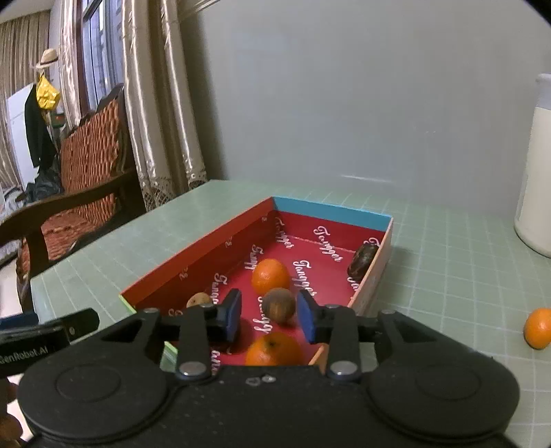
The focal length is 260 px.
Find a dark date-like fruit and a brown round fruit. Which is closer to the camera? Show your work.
Dark date-like fruit: pixel (364, 259), depth ≈ 24.1 cm
Brown round fruit: pixel (278, 305), depth ≈ 21.4 cm
Depths: 21.4 < 24.1
Answer: brown round fruit
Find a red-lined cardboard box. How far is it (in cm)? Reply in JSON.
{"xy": [203, 248], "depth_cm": 26.6}
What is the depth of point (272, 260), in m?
0.25
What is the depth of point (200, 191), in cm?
60.2
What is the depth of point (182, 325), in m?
0.08
